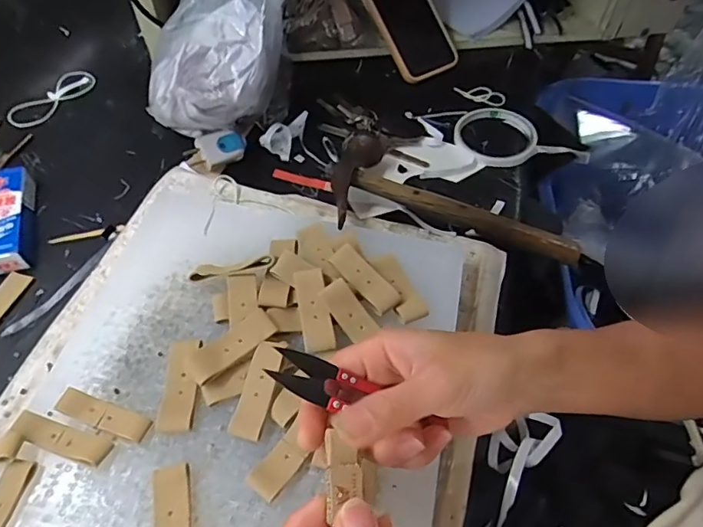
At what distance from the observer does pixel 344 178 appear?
0.440 meters

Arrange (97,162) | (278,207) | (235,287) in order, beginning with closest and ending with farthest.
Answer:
1. (235,287)
2. (278,207)
3. (97,162)

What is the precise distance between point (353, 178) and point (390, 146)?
10.3cm

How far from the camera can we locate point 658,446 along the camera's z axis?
412 millimetres

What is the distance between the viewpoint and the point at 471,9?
748 mm

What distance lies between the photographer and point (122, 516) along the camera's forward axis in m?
0.293

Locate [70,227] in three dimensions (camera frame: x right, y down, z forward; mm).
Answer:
(-255, -33, 474)

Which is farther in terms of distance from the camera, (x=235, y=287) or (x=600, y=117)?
(x=600, y=117)

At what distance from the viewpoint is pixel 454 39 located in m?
0.635

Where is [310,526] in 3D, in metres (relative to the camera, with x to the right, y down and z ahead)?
(-0.018, 0.118, 0.229)

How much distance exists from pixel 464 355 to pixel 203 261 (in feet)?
0.743

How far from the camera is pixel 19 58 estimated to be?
58.2cm

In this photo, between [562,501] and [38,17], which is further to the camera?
[38,17]

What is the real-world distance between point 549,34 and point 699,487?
54.7 centimetres

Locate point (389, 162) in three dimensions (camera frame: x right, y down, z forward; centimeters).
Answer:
(4.0, -10.5, 53.0)

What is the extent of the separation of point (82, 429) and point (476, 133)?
461 mm

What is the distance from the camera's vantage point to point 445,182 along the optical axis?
50.9 cm

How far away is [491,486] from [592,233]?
0.410 m

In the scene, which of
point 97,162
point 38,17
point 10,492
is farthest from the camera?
point 38,17

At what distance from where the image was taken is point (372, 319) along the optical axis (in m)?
0.355

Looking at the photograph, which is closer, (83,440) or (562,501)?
(83,440)

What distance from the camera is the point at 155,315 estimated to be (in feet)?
1.208

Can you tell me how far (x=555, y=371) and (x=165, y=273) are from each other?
0.281m
